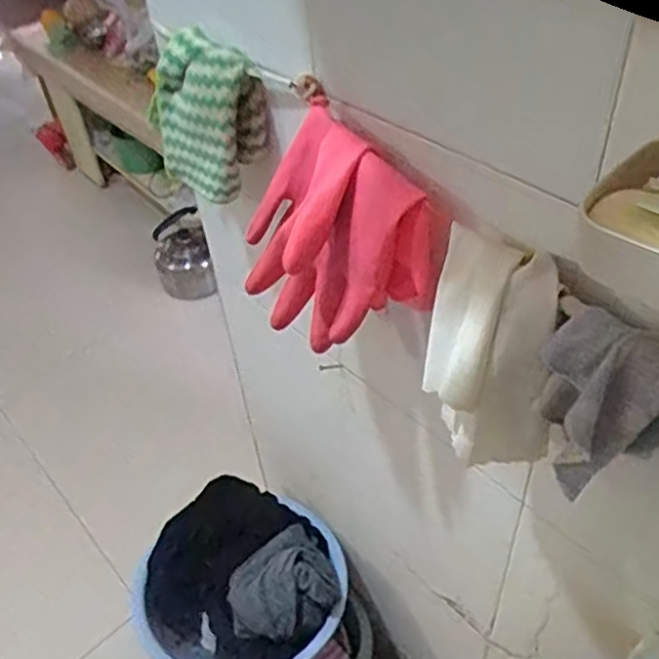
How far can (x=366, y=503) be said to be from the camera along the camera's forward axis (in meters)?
0.956

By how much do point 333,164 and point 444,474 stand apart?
0.366 meters

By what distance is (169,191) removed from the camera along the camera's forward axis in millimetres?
1939

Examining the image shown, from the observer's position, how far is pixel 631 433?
0.408 meters

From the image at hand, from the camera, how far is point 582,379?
0.411 meters

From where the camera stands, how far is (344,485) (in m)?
1.001

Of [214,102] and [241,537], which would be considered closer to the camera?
[214,102]

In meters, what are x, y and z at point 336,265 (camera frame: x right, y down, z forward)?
(0.006, -0.052, 0.554)

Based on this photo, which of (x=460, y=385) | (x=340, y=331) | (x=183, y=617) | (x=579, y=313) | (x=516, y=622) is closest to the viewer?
(x=579, y=313)

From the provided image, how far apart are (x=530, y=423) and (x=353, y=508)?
57.3 cm

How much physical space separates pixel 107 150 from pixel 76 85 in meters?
0.267

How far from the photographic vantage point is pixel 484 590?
0.792m

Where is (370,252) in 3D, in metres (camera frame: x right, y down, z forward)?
(0.031, -0.057, 0.508)

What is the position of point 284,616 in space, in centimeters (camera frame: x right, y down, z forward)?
(-6.2, 39.9, 95.1)

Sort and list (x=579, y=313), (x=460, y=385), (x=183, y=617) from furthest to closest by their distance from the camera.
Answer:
(x=183, y=617), (x=460, y=385), (x=579, y=313)

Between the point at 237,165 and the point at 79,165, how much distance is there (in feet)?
6.107

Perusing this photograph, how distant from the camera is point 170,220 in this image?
6.288 ft

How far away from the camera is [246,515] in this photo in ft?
3.594

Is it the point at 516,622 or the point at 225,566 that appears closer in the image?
the point at 516,622

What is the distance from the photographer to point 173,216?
192.3cm

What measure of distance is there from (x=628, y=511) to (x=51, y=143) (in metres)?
2.325

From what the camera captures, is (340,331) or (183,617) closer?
(340,331)

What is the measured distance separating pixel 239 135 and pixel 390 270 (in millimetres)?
196
